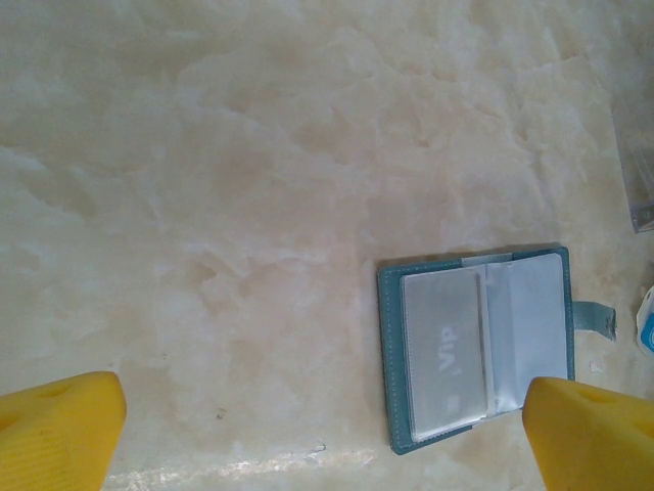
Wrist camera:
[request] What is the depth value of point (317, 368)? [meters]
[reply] Depth: 0.207 m.
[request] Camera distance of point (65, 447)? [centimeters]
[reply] It's about 7.5 cm away.
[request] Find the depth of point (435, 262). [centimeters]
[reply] Roughly 23.2 cm.
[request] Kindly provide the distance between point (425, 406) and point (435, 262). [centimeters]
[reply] Just about 8.2 cm.
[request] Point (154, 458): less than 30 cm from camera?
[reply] Yes
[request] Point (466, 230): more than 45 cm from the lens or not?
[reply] No
